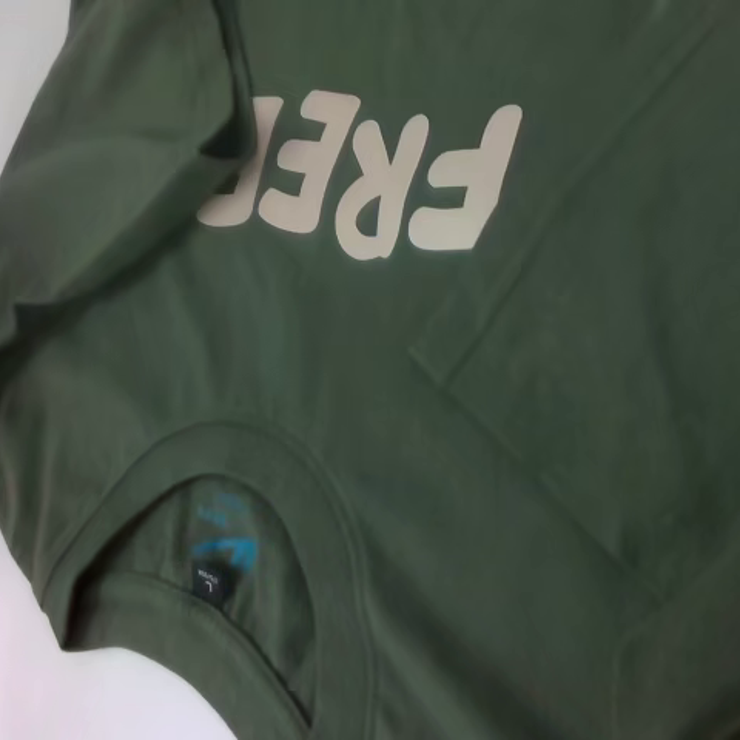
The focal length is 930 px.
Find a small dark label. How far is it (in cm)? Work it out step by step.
Pixel: (211, 577)
Edges: (211, 563), (211, 603)
Span in pixels = 603 - 563 = 40 px
Real span: about 1.4 cm
Depth = focal length * real span / span in pixels = 930 * 1.4 / 40 = 32.5 cm
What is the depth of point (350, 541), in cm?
29.5
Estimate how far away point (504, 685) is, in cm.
24.7
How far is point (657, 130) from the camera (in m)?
0.254
